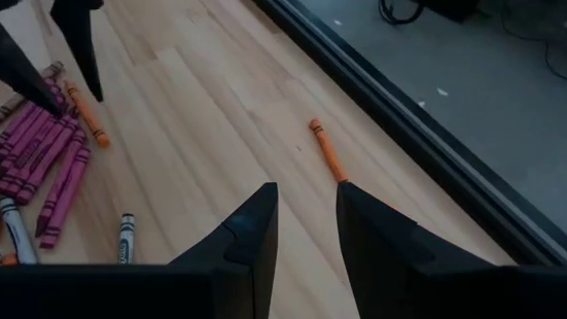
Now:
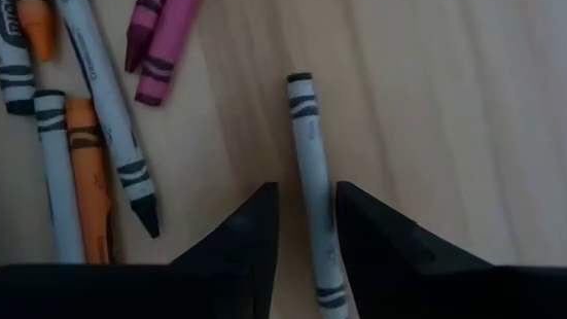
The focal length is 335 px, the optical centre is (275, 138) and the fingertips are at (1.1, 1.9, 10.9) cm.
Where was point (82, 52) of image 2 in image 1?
[14, 232]
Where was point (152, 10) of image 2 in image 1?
[50, 209]
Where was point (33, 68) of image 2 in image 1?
out of view
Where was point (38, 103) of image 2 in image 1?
out of view
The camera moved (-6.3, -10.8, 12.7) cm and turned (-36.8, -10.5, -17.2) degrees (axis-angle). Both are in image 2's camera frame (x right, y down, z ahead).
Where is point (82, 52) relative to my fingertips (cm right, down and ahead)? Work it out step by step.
Match in image 1: (14, 232)
Lens distortion: small
Corrected for the turn = (14, 232) rotated by (36.8, 10.5, 17.2) degrees = (99, -61)
Shift in y = -61 − 52 = -113 px
Pixels from centre = -61 − 138 = -199 px
Depth = (focal length × move down − pixels from centre × move ahead) ÷ shift = (335 × (-10.8) − (-199) × 12.7) ÷ (-113) = (-3618 − (-2527.3)) ÷ (-113) = -1090.7 ÷ (-113) = 9.7 cm
Right of the camera = (x − centre x) × depth ÷ focal length = (82 − 275) × 9.7 ÷ 335 = -5.6 cm
Down from the camera = (y − centre y) × depth ÷ focal length = (52 − 138) × 9.7 ÷ 335 = -2.5 cm
Offset = (right, down, depth) − fingertips = (-5.6, -2.5, 9.7) − (1.1, 1.9, 10.9) = (-6.7, -4.4, -1.2) cm
Between the fingers? no
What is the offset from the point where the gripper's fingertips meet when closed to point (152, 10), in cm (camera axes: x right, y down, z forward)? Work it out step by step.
Match in image 1: (50, 209)
Lens distortion: small
Corrected for the turn = (50, 209) rotated by (36.8, 10.5, 17.2) degrees = (130, -77)
Shift in y = -77 − 10 = -87 px
Pixels from centre = -77 − 138 = -215 px
Depth = (focal length × move down − pixels from centre × move ahead) ÷ shift = (335 × (-10.8) − (-215) × 12.7) ÷ (-87) = (-3618 − (-2730.5)) ÷ (-87) = -887.5 ÷ (-87) = 10.2 cm
Right of the camera = (x − centre x) × depth ÷ focal length = (152 − 275) × 10.2 ÷ 335 = -3.7 cm
Down from the camera = (y − centre y) × depth ÷ focal length = (10 − 138) × 10.2 ÷ 335 = -3.9 cm
Offset = (right, down, depth) − fingertips = (-3.7, -3.9, 10.2) − (1.1, 1.9, 10.9) = (-4.8, -5.8, -0.7) cm
Between the fingers? no
